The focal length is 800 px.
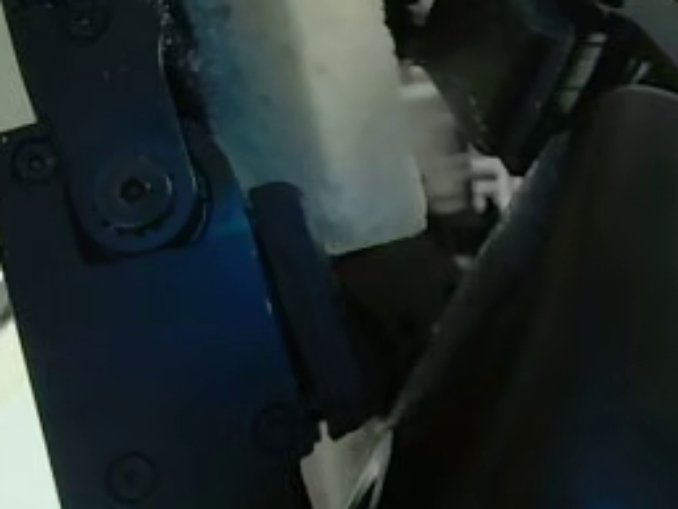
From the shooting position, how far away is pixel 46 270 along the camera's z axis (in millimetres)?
75

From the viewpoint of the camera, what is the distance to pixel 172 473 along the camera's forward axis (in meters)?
0.073

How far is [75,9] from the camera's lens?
3.06 inches

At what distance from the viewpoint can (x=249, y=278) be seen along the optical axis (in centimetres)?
7.5

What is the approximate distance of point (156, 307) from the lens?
0.075 metres

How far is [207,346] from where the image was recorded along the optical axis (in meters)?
0.074

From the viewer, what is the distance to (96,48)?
0.077m
